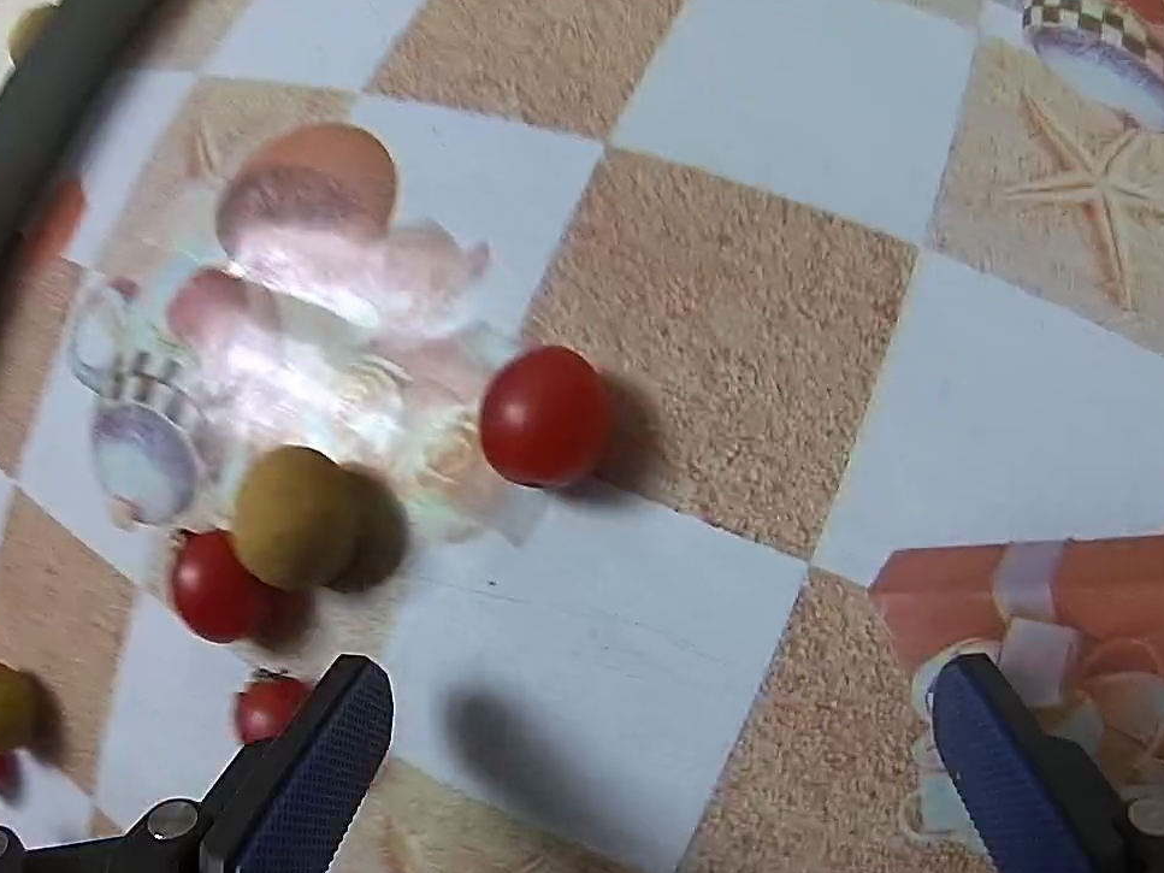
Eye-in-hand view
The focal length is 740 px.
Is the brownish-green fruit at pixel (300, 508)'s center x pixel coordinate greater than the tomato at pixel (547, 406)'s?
no
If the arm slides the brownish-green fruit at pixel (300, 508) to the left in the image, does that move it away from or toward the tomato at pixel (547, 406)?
away from
